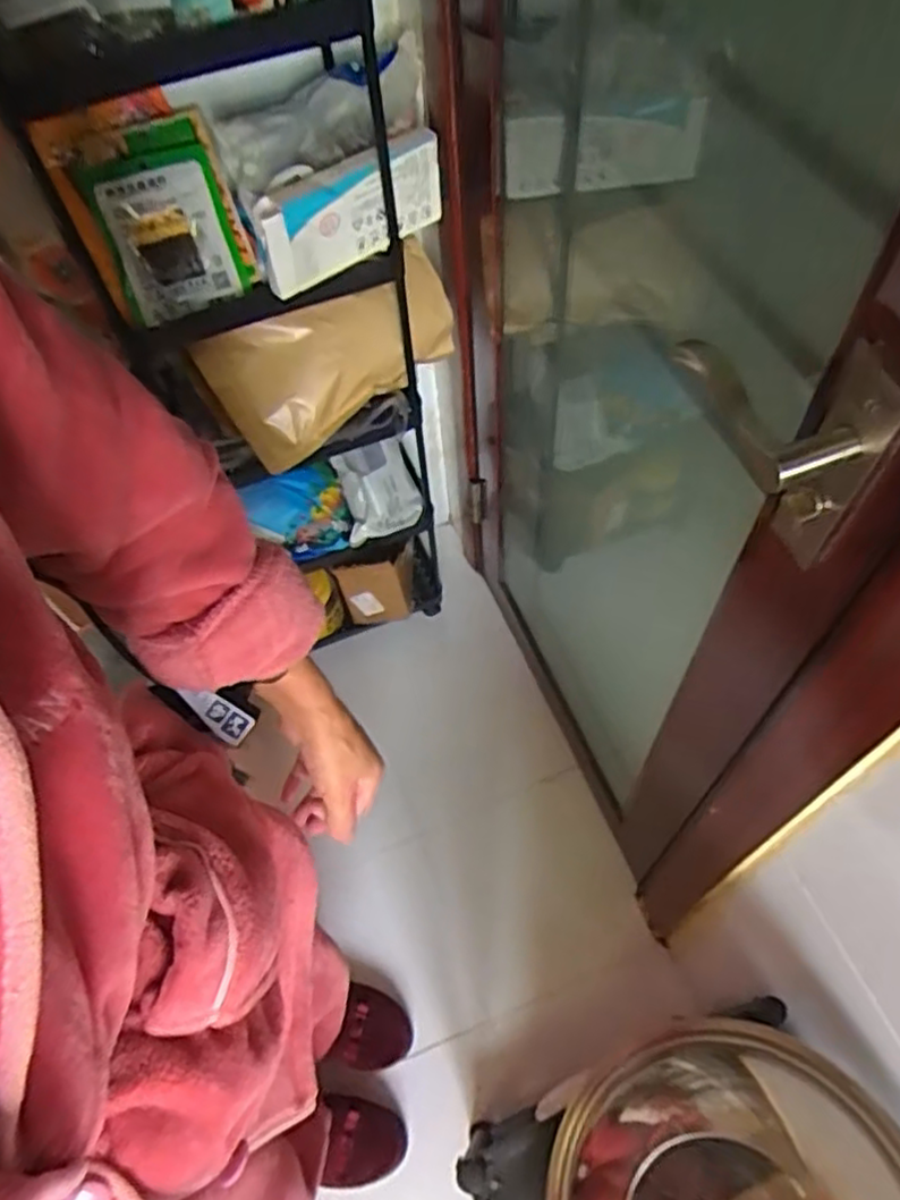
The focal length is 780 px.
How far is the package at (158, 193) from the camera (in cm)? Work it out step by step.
Edges: (108, 100), (191, 313)
Physical size ≈ 24.2 cm
Apparent size = √((191 − 108)² + (313 − 100)²) = 229 px
Depth = focal length × physical size / apparent size = 780 × 24.2 / 229 = 82.4 cm
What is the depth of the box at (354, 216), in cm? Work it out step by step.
Edges: (258, 251), (439, 167)
Physical size ≈ 20.9 cm
Apparent size = √((439 − 258)² + (251 − 167)²) = 200 px
Depth = focal length × physical size / apparent size = 780 × 20.9 / 200 = 81.5 cm
